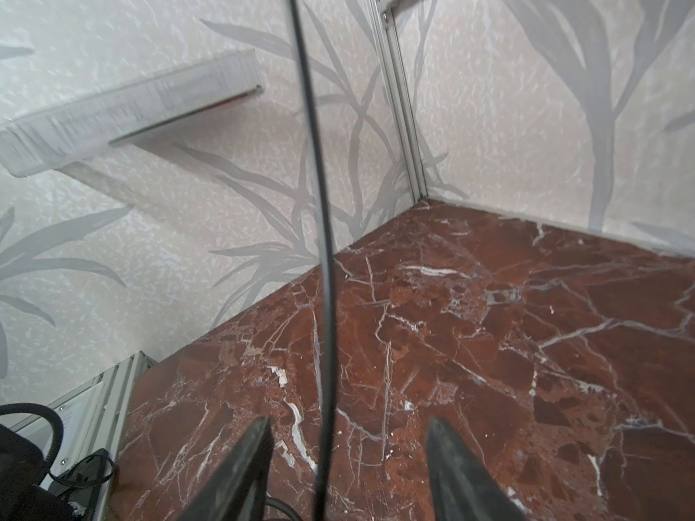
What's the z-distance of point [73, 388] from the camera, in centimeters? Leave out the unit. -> 56.6
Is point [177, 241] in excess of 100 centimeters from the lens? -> No.
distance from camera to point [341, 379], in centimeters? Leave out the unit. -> 37.4
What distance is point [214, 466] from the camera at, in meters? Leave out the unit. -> 0.336
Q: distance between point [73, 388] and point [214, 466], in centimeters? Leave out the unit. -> 44.7
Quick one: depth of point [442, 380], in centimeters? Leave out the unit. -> 32.7
